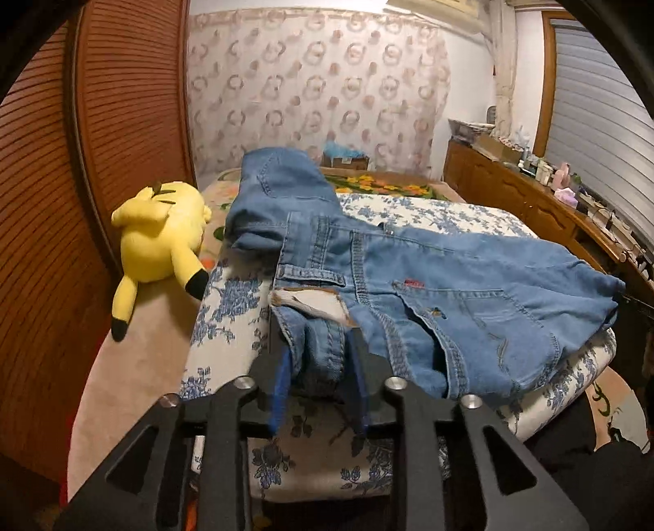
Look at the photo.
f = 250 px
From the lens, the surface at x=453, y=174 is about 1.94 m away.
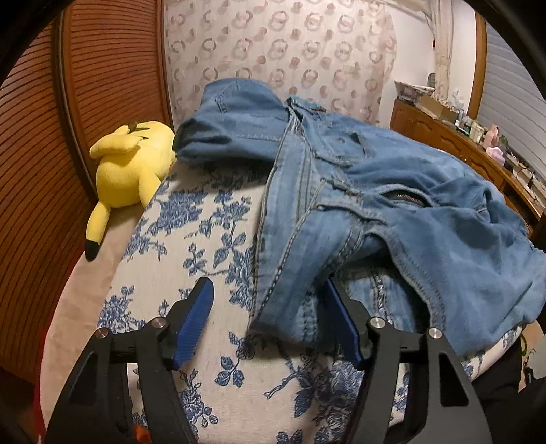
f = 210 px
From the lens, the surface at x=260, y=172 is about 0.23 m away.
